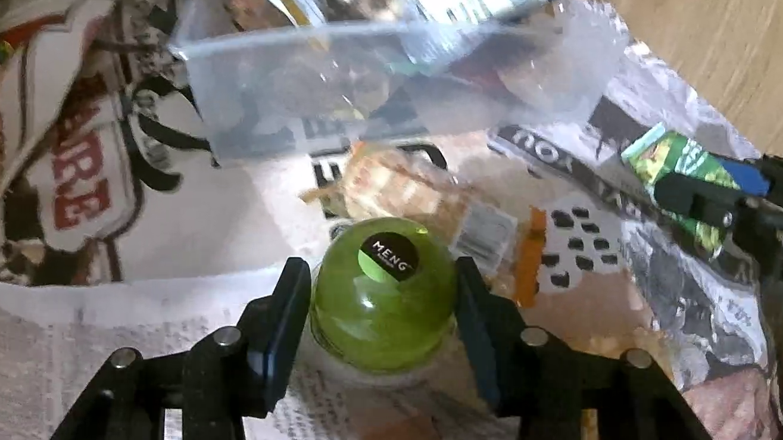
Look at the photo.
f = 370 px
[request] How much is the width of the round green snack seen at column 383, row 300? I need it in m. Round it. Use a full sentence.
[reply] Width-wise, the round green snack seen at column 383, row 300 comes in at 0.04 m.
